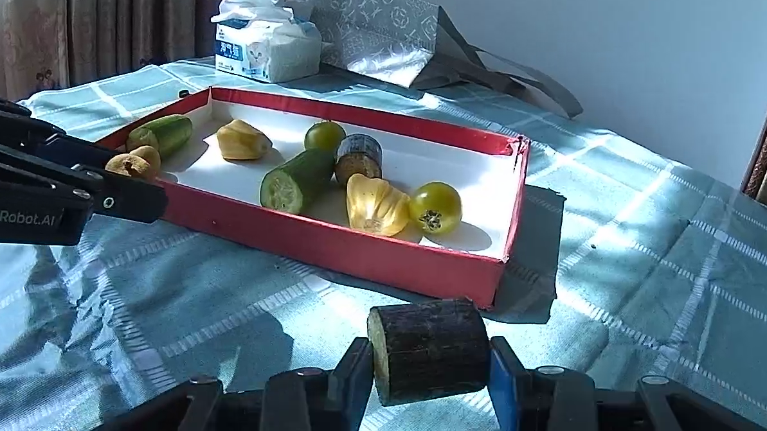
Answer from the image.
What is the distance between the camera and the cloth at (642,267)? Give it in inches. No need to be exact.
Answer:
It's roughly 13 inches from the lens.
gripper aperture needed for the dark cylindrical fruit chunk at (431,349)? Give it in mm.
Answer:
Around 32 millimeters, I'd say.
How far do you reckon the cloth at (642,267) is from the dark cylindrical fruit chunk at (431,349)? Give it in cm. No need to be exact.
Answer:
About 26 centimeters apart.
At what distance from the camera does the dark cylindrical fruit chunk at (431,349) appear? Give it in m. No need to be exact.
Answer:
It's roughly 0.13 meters from the lens.
